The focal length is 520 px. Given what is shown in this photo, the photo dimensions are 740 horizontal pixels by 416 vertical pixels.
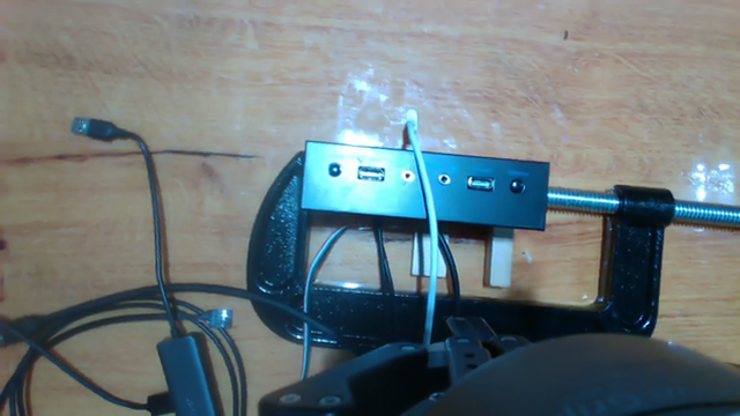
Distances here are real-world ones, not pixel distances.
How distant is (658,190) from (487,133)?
5.00 inches

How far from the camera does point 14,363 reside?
1.251 feet

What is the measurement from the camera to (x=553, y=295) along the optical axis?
1.291ft

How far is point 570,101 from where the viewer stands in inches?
15.76

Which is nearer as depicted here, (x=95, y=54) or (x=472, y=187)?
(x=472, y=187)

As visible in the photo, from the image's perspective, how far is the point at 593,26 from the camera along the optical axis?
0.40 m

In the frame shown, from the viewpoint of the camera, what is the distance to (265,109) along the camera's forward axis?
0.39 metres

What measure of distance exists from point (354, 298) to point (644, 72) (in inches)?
11.05

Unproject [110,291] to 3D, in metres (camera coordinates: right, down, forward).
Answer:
(-0.196, 0.060, 0.385)

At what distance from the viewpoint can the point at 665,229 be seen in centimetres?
39.7

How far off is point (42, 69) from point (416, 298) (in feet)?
1.07

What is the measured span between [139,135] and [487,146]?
26.1cm

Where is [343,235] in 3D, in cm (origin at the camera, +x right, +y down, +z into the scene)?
(-2.5, 1.9, 38.8)

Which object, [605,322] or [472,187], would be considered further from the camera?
[605,322]

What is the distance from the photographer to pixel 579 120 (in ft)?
1.31

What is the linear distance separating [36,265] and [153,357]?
0.11 m

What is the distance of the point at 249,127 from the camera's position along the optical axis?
0.39 meters

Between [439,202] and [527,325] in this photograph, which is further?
[527,325]

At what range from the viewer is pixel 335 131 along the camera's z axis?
1.296ft

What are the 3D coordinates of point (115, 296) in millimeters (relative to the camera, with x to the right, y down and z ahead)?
(-187, 62, 376)

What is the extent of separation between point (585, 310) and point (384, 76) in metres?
0.23
